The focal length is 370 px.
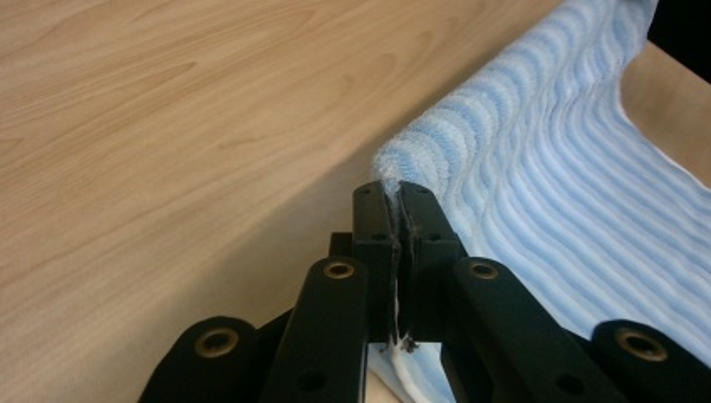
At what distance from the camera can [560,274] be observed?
203mm

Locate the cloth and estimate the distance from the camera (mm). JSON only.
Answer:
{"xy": [539, 168], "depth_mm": 233}

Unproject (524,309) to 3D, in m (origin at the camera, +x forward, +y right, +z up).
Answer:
(0.063, 0.029, -0.019)

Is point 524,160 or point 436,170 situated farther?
point 524,160

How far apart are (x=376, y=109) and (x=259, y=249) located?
0.379ft

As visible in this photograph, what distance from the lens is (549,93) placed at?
220 mm

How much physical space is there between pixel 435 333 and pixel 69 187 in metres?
0.170

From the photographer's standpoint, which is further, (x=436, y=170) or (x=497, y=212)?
(x=497, y=212)

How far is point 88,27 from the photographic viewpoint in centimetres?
20.6

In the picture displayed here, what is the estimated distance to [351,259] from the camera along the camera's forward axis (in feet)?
0.259

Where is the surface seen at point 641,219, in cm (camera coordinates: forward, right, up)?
(23.7, 18.8, -1.1)

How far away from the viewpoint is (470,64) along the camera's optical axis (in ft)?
0.904

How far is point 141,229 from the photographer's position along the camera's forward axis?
16.2 cm

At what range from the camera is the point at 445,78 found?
26.1 centimetres

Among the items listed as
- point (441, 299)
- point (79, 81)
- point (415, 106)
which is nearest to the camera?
point (441, 299)

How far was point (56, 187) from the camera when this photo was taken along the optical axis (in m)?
0.161

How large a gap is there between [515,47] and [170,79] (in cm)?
18.8

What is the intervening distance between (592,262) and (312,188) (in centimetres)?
16.8
